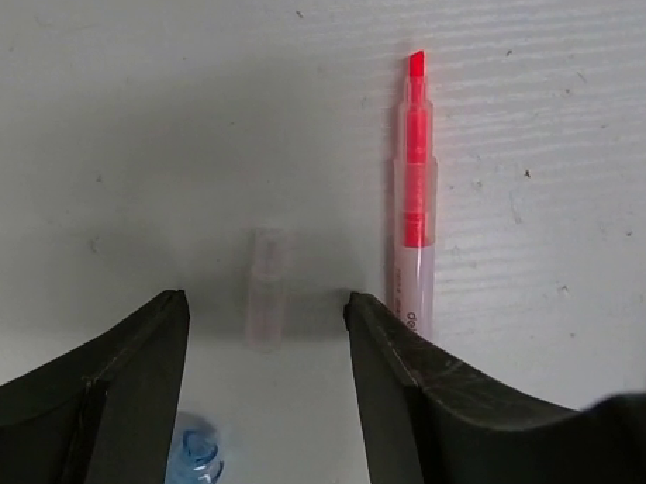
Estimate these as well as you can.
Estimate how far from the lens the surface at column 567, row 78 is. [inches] about 5.1 inches
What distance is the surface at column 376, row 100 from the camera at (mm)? about 131 millimeters
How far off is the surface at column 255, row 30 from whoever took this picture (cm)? about 12.5 centimeters
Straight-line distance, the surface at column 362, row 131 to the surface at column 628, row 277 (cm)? about 8.1 centimeters
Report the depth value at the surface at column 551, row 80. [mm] about 130 millimeters
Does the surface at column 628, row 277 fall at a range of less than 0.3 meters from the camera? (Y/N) Y
